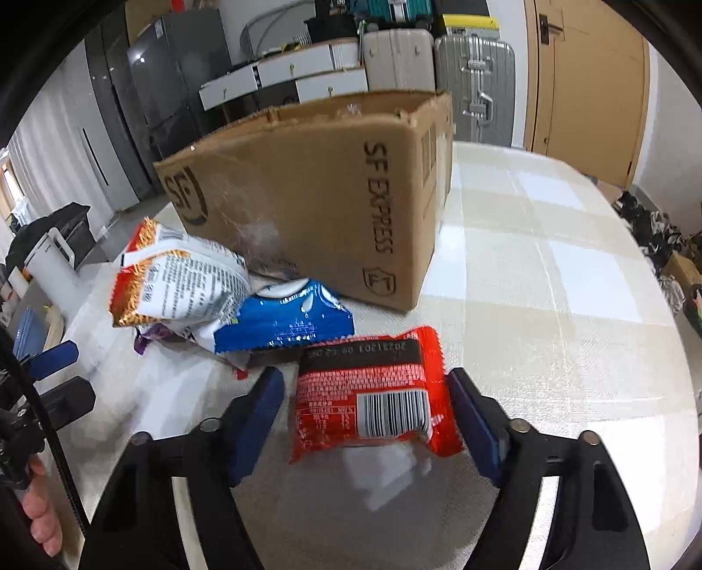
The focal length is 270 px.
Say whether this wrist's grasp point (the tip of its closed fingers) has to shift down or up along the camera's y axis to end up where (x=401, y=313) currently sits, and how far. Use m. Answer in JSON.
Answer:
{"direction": "up", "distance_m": 0.031}

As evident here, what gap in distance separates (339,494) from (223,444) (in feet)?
0.243

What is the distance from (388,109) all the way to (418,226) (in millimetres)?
178

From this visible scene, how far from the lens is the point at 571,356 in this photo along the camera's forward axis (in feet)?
0.440

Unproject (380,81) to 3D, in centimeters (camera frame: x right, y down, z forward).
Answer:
(8.9, -123.3, 110.9)

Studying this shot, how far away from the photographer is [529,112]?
1.287 m

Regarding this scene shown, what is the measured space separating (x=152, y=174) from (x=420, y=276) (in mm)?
2990

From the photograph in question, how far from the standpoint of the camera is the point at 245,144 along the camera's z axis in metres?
0.108

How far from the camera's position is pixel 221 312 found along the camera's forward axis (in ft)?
0.461

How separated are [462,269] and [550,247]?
0.097m

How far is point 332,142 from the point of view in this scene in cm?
9.5

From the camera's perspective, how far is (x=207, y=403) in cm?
14.9

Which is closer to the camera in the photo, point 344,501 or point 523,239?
point 344,501

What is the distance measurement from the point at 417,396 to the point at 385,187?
0.090 meters

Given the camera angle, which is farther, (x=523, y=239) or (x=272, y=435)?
(x=523, y=239)

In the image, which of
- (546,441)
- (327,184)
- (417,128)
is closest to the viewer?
(546,441)

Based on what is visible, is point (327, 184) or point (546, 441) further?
point (327, 184)

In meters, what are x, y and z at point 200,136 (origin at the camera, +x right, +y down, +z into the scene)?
(-1.179, -1.209, 1.390)

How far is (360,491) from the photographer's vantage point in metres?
0.109

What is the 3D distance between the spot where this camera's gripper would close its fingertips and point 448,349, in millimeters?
55

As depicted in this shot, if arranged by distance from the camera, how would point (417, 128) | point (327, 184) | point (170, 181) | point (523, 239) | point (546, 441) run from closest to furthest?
point (546, 441) → point (417, 128) → point (327, 184) → point (170, 181) → point (523, 239)

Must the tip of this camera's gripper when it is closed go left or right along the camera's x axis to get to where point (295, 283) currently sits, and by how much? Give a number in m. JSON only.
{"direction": "left", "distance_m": 0.036}

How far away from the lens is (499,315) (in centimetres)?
16.2

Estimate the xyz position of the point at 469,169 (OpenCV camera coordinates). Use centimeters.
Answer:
(13.7, -17.8, 30.2)

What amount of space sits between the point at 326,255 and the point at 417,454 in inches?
4.70

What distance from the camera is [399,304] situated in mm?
165

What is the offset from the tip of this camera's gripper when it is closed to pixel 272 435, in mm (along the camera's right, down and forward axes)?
(-53, 37, 4)
